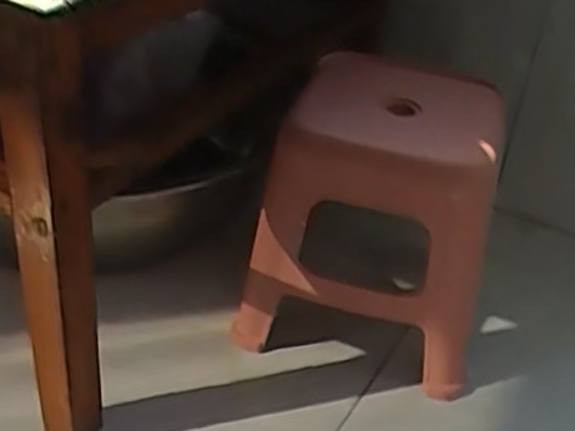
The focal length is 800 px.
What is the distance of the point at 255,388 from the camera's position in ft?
3.105

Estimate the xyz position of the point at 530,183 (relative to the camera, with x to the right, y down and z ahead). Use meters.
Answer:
(0.431, -0.056, 1.398)

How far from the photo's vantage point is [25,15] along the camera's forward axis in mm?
586

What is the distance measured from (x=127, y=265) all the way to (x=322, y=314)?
11.26 inches

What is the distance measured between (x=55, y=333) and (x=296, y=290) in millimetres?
299

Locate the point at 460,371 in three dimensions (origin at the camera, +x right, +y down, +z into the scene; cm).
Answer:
(21.0, 18.9, 95.7)

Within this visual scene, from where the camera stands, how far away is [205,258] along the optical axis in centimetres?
106.6

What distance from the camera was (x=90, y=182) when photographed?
0.758m

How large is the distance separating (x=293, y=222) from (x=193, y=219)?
0.158 metres

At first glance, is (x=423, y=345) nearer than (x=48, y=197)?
No

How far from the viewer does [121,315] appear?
1.101 m

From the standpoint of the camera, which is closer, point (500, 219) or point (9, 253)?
point (9, 253)

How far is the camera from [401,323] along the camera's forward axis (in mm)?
951

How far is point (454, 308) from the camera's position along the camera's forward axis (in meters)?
0.936

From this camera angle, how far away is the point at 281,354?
3.247 ft

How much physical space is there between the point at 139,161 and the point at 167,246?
0.316 metres

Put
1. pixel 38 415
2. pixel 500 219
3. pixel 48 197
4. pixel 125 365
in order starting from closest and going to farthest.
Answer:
pixel 48 197 → pixel 38 415 → pixel 125 365 → pixel 500 219

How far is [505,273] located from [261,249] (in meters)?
0.550

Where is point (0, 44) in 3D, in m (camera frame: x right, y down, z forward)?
(-0.222, -0.133, 0.626)

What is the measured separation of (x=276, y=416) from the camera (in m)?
0.912

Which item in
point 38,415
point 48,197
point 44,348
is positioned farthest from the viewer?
point 38,415

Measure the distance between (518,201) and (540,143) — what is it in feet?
0.427
